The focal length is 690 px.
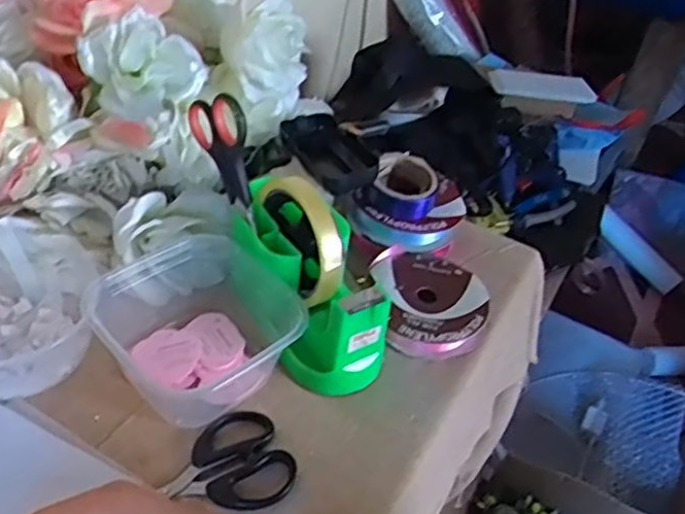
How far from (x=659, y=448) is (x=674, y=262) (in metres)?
0.610

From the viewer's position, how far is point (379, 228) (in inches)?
22.53

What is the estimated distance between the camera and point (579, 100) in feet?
4.050

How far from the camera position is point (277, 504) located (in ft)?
1.349

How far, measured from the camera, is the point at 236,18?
0.513 metres

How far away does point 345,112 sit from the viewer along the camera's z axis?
96.7 centimetres

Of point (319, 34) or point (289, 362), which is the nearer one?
point (289, 362)

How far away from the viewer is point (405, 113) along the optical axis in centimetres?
97.5

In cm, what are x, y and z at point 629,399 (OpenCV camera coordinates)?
(45.2, 22.4, 109.6)

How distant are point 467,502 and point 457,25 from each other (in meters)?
0.963

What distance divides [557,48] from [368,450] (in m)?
1.346

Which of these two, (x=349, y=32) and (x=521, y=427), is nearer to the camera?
(x=521, y=427)

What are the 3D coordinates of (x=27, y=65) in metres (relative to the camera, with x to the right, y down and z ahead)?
(-0.223, -0.135, 0.487)

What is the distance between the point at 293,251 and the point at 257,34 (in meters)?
0.167

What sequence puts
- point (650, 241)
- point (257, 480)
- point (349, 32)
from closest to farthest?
point (257, 480)
point (349, 32)
point (650, 241)

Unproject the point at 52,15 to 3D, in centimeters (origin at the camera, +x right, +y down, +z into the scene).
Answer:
(-21.5, -17.9, 51.1)

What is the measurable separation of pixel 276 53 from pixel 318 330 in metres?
0.215

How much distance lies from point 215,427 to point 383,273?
0.182 metres

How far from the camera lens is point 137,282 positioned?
1.632 feet

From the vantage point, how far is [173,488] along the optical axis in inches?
16.01

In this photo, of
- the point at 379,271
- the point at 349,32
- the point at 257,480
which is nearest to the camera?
the point at 257,480

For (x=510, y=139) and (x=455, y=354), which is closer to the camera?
(x=455, y=354)

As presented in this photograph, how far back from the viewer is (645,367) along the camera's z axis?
128.9 cm
